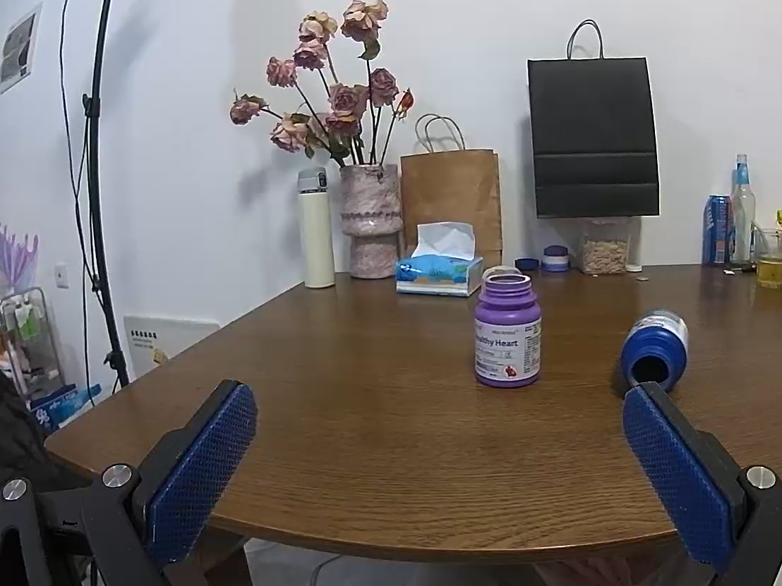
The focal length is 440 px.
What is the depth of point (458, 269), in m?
0.73
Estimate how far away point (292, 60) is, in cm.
72.7
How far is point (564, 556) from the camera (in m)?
0.19
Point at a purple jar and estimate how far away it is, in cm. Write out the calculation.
Position in the image: (509, 316)
Endpoints: (475, 327), (540, 327)
Size in the image = 540 - 475 = 65 px
True size ~ 6.0 cm
Distance = focal length * true size / size in the image = 440 * 6.0 / 65 = 40.6 cm
